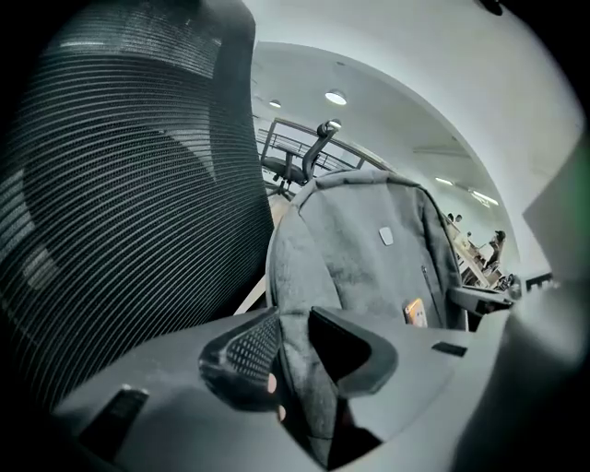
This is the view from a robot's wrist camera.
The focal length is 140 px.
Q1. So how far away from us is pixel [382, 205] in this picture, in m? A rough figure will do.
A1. 0.15

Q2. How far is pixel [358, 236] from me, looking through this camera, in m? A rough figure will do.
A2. 0.14

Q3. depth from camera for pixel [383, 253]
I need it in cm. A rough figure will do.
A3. 14

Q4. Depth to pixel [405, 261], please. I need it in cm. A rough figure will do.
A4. 14

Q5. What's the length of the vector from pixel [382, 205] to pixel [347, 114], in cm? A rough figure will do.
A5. 687

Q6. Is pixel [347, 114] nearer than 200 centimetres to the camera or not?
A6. No.

